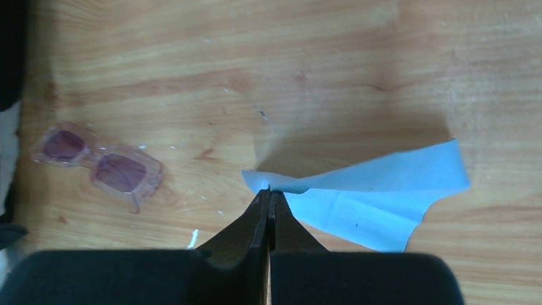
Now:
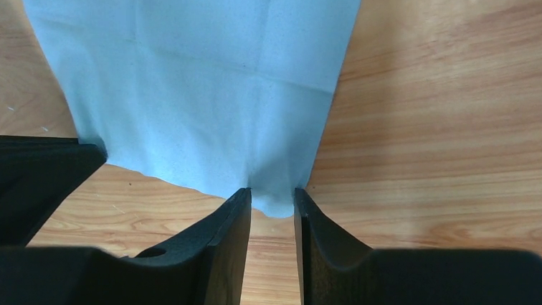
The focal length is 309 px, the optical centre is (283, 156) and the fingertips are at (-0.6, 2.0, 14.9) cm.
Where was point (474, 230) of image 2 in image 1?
out of view
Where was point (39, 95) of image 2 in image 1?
[226, 194]
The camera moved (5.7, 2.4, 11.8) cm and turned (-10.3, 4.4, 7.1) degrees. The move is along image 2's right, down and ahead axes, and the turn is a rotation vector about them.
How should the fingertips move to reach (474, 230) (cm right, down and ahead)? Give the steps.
Same point in image 1: out of view, so can't triangulate
Depth ≈ 13.6 cm
Right of the camera = (x − centre x) × depth ÷ focal length = (474 − 283) × 13.6 ÷ 309 = 8.4 cm
Down from the camera = (y − centre y) × depth ÷ focal length = (230 − 156) × 13.6 ÷ 309 = 3.3 cm
From the fingertips = (right, down, depth) − fingertips = (8.4, 3.3, 13.6) − (-0.6, 2.0, 14.9) = (9.0, 1.3, -1.3) cm
Is that point where the fingertips would close? no
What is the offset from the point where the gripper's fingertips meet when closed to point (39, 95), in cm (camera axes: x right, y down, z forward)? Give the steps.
Same point in image 1: (226, 194)
Lens distortion: small
Without the rotation = (226, 194) rotated by (10.3, -4.4, -7.1) degrees = (203, 147)
Parallax in x = 203 − 39 = 164 px
Pixels from centre = 203 − 283 = -80 px
Depth = (focal length × move right − pixels from centre × move ahead) ÷ parallax = (309 × 5.7 − (-80) × 11.8) ÷ 164 = (1761.3 − (-944)) ÷ 164 = 2705.3 ÷ 164 = 16.5 cm
Right of the camera ≈ -13.2 cm
Down from the camera ≈ -3.3 cm
From the fingertips = (right, down, depth) − fingertips = (-13.2, -3.3, 16.5) − (-0.6, 2.0, 14.9) = (-12.6, -5.3, 1.6) cm
Is that point where the fingertips would close? no
